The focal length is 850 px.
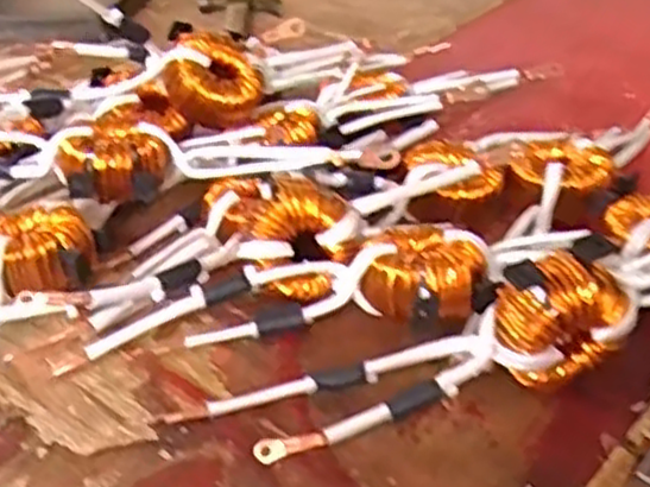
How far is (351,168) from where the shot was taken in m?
0.599

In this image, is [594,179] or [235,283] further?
[594,179]

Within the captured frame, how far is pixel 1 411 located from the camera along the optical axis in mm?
497

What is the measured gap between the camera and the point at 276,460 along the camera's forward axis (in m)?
0.456

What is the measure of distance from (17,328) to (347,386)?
0.211 m

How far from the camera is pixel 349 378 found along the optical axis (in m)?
0.502

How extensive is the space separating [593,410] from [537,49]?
0.514 m

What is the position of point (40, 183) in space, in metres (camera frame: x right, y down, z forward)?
(-0.218, -0.046, 0.646)

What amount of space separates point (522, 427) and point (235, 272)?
195mm

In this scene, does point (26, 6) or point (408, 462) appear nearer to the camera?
point (408, 462)

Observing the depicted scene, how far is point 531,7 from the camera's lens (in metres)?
1.001

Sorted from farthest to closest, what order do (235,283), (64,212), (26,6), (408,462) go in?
(26,6) → (64,212) → (235,283) → (408,462)

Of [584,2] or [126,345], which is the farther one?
[584,2]

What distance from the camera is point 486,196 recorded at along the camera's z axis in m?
0.624

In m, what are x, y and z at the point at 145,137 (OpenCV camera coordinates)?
(-0.128, -0.076, 0.605)

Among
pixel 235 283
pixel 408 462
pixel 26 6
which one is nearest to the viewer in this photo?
pixel 408 462

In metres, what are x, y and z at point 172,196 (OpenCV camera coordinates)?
(-0.120, -0.037, 0.666)

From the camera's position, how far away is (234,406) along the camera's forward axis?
0.496m

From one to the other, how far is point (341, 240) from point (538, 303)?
0.138 m

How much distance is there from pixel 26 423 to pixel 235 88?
291 mm

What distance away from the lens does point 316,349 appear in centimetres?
54.2

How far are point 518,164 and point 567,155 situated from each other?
49mm

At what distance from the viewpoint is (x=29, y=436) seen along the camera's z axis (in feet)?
1.578
